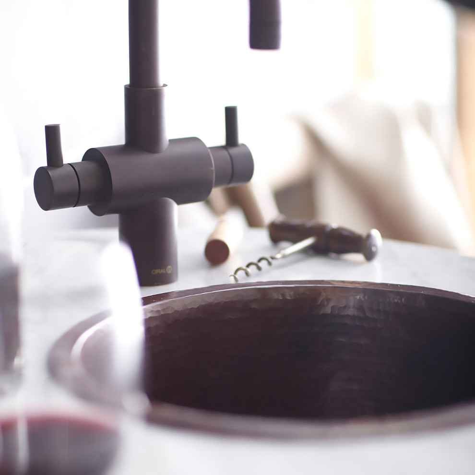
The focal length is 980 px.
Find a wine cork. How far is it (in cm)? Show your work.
Position in the image: (223, 241)
Opposite edges: (210, 262), (235, 222)
Size in the image = sqrt((235 - 210)**2 + (262 - 222)**2) = 47 px
Real size ~ 4.2 cm
Depth = focal length * real size / size in the image = 980 * 4.2 / 47 = 87.6 cm
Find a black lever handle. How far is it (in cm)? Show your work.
Position in the image: (53, 145)
Opposite edges: (52, 124), (55, 166)
Size in the image = sqrt((55 - 52)**2 + (166 - 124)**2) = 42 px
Real size ~ 3.3 cm
Depth = focal length * real size / size in the image = 980 * 3.3 / 42 = 77.0 cm
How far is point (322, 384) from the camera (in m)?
0.793
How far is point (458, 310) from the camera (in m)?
0.759
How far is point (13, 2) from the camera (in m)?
0.922
